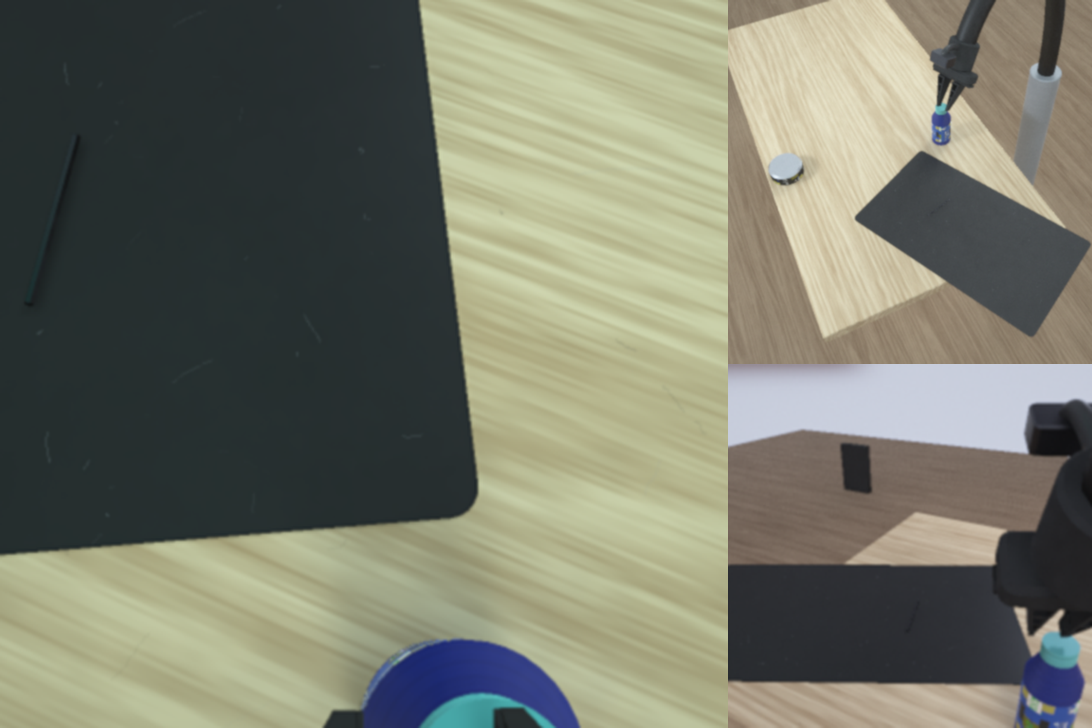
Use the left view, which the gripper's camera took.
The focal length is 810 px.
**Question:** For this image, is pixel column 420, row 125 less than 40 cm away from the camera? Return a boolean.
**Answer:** true

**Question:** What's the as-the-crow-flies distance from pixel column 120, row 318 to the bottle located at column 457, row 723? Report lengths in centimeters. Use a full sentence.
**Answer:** From pixel column 120, row 318 to the bottle located at column 457, row 723 it is 20 cm.

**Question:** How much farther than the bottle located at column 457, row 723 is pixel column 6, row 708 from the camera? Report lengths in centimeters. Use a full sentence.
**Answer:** Depth-wise, pixel column 6, row 708 exceeds the bottle located at column 457, row 723 by 11 cm.

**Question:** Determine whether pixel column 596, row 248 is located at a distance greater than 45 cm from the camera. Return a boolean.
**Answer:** false

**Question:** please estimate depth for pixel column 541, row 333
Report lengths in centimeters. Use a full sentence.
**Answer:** Pixel column 541, row 333 is at a depth of 29 cm.

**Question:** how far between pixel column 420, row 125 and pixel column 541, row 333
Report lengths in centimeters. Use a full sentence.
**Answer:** Pixel column 420, row 125 and pixel column 541, row 333 sit about 10 cm from each other.

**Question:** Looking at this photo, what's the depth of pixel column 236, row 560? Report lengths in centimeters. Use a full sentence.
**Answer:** The photo places pixel column 236, row 560 at a depth of 26 cm.

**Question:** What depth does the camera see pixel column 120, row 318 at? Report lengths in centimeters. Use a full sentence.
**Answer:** The distance between the camera and pixel column 120, row 318 comes out to 29 cm.

